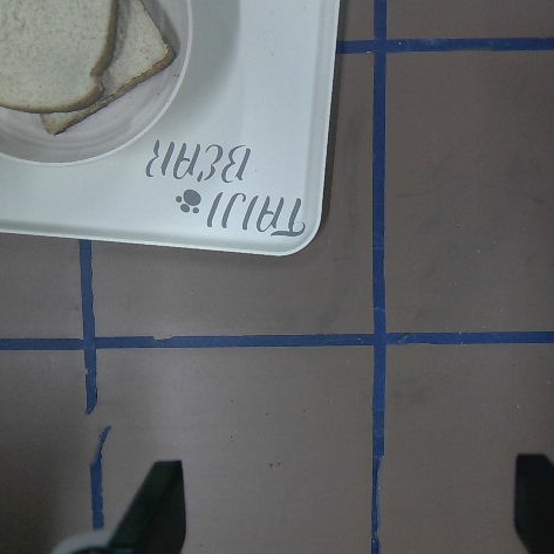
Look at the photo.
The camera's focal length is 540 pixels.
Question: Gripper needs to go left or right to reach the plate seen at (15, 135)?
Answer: Left

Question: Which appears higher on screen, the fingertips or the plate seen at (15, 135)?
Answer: The plate seen at (15, 135)

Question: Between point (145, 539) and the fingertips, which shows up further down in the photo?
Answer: Point (145, 539)

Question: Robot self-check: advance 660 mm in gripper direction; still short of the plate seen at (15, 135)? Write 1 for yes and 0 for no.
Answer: 0

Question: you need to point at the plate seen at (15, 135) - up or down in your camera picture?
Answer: Up

